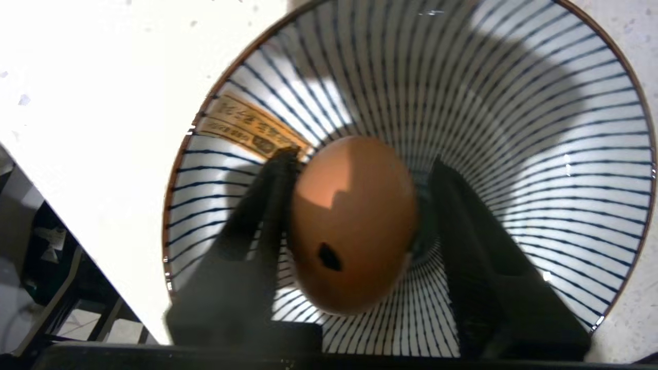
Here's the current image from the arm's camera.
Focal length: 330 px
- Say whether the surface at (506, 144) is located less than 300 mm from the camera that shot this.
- yep
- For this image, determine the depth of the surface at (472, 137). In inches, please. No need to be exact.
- 5 in
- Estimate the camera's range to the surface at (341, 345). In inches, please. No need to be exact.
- 6 in
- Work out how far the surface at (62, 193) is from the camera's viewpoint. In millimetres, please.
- 123 mm
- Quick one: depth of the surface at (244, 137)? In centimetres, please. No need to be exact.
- 12 cm
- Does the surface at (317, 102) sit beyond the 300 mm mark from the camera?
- nope
